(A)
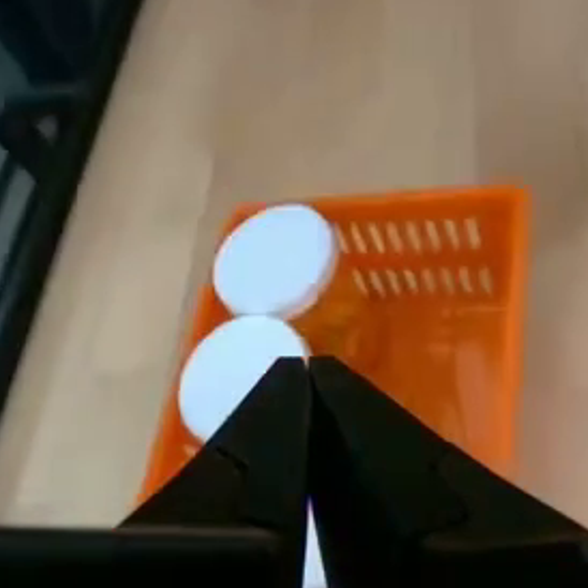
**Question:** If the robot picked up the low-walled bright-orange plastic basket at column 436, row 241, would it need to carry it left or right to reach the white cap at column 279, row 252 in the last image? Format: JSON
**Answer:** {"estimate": "left"}

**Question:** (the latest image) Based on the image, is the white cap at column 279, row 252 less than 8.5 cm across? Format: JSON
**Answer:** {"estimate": true}

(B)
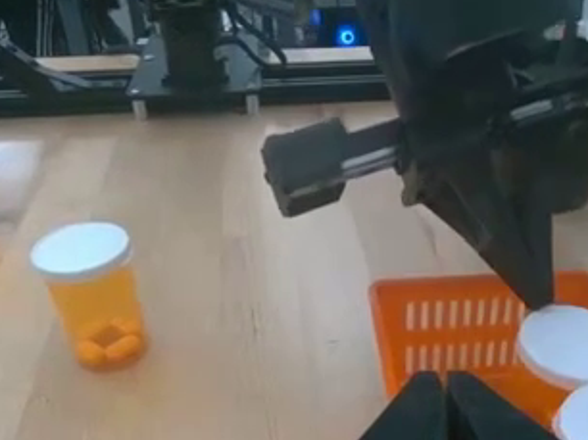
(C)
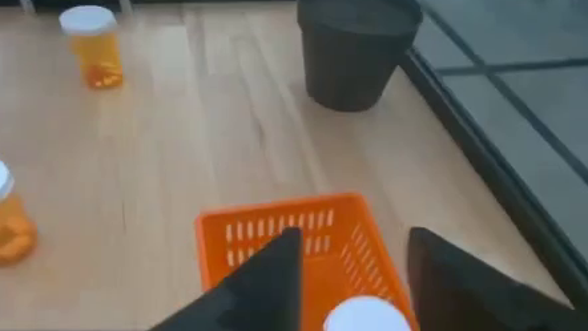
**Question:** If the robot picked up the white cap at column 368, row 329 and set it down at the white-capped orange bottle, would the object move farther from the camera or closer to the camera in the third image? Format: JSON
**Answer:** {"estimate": "farther"}

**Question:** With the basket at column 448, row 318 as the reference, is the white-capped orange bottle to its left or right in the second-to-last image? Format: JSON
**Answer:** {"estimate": "left"}

